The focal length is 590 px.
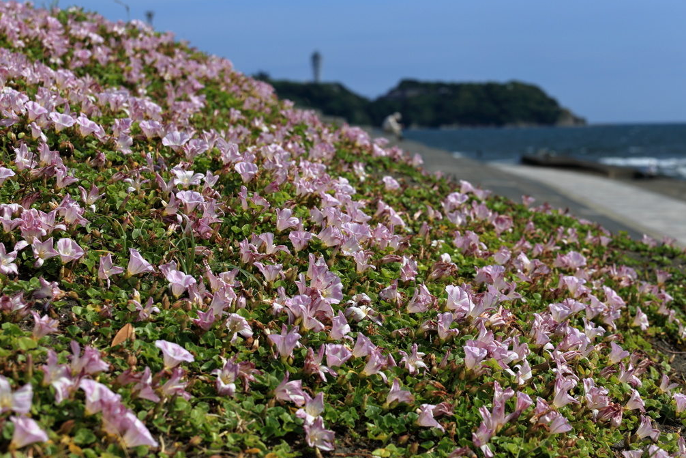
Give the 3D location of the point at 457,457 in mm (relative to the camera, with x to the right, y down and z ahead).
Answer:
(514, 1029, 2644)

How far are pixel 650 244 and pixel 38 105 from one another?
649 cm

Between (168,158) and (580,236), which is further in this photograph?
(580,236)

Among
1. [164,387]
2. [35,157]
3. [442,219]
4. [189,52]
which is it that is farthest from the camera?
[189,52]

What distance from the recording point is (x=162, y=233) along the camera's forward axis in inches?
143

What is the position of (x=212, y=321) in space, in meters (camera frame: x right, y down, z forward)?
(-0.65, 0.46, 2.91)

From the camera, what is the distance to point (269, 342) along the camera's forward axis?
9.79 ft

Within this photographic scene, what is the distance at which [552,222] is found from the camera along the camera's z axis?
274 inches

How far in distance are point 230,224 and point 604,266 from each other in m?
3.95

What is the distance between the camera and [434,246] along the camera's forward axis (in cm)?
454

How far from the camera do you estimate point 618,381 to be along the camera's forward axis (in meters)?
3.69

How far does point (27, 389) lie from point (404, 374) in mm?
1761

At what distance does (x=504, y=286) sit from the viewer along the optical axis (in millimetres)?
3972

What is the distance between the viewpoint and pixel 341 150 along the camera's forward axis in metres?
6.68

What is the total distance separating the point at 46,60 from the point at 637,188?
17.2 metres

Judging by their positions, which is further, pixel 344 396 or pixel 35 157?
pixel 35 157

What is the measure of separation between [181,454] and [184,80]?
239 inches

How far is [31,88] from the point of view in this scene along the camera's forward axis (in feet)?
15.9

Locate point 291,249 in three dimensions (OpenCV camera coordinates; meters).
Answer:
(-0.33, 0.13, 3.81)

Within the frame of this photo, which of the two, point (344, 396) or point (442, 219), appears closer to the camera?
point (344, 396)

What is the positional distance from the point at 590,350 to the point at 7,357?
10.4 ft

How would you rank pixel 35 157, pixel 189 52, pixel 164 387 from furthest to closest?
1. pixel 189 52
2. pixel 35 157
3. pixel 164 387

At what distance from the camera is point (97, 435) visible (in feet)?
7.46
